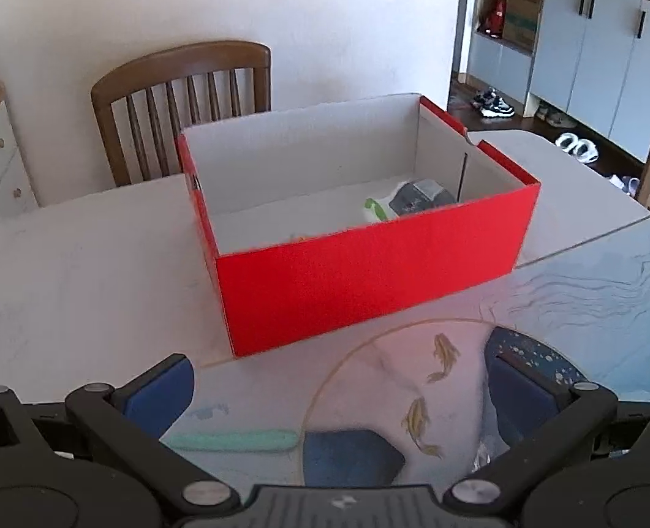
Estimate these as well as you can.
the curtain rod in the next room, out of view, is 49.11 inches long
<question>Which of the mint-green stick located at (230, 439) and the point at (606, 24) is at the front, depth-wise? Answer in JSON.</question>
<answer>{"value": "mint-green stick located at (230, 439)"}</answer>
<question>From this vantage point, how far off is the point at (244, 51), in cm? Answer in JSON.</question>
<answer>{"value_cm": 101.3}</answer>
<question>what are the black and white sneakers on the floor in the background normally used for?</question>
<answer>they're worn on the feet for walking or running.</answer>
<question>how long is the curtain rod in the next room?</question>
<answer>49.11 inches</answer>
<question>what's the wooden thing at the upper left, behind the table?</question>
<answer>a wooden chair</answer>
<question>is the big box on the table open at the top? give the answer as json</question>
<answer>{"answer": "yes"}</answer>
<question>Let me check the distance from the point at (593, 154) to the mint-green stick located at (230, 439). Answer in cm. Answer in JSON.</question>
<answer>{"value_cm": 246.0}</answer>
